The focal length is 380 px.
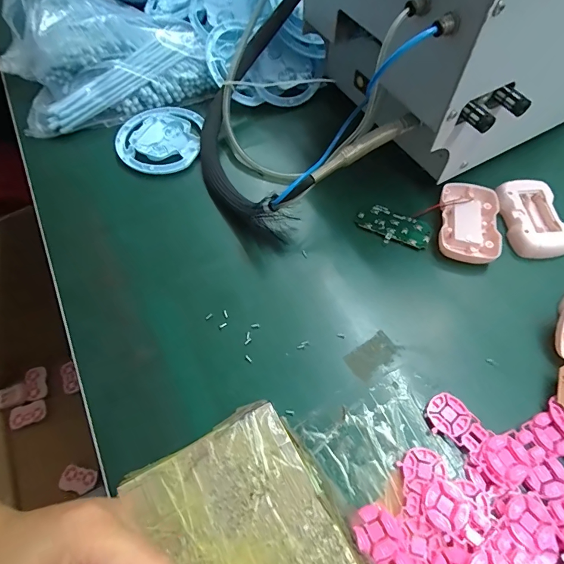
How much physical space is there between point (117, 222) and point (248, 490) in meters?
0.28

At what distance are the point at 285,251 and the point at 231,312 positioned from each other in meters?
0.09

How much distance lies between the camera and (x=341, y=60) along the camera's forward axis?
42.1 centimetres

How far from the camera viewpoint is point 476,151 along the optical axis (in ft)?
1.27

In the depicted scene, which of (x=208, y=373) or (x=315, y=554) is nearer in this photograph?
(x=315, y=554)

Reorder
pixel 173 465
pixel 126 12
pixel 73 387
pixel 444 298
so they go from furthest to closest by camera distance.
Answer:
1. pixel 73 387
2. pixel 126 12
3. pixel 444 298
4. pixel 173 465

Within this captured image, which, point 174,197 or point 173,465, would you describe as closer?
point 173,465

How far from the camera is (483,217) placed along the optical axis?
0.38 meters

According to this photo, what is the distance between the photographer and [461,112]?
0.32m

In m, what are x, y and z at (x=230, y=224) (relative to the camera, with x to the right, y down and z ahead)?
(-0.052, -0.058, 0.385)

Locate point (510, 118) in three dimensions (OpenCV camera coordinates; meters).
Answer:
(0.217, -0.155, 0.364)

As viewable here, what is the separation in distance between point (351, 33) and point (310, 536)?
449 millimetres

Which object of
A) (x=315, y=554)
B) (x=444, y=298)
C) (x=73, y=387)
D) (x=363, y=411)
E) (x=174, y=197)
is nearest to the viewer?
(x=315, y=554)

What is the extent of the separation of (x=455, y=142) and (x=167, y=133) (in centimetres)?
31.8

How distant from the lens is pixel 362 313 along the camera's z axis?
1.136 feet

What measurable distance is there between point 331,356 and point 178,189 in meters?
0.24

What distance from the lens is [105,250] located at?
37.7 centimetres

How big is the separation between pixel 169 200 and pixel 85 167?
11.2 centimetres

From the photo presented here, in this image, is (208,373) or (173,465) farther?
(208,373)

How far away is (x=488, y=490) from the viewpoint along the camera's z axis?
273mm

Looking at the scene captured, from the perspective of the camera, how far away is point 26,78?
1.597 ft

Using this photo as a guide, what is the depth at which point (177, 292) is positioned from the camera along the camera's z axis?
0.35 m

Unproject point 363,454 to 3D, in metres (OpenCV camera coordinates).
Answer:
(0.061, 0.129, 0.288)
